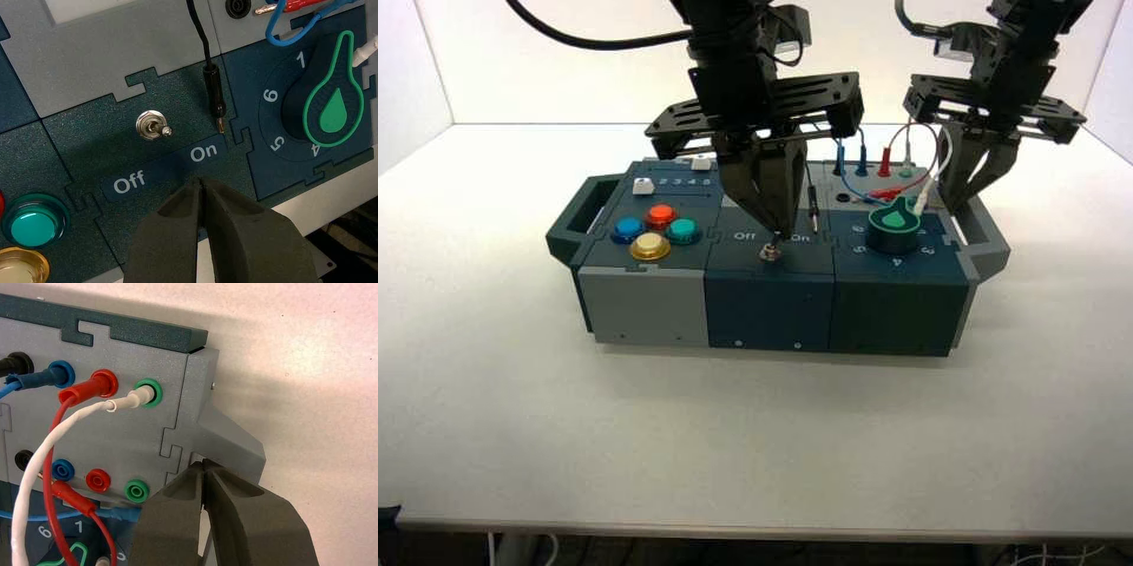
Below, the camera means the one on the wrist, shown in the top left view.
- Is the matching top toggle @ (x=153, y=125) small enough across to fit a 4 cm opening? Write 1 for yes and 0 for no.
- 1
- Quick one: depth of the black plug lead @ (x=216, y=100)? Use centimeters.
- About 13.0 cm.
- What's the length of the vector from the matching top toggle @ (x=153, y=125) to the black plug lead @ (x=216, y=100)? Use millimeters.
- Approximately 37 mm.
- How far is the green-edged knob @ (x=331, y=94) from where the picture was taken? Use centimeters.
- It's about 14.4 cm away.
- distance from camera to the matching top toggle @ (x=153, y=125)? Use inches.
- Maybe 5.5 in.
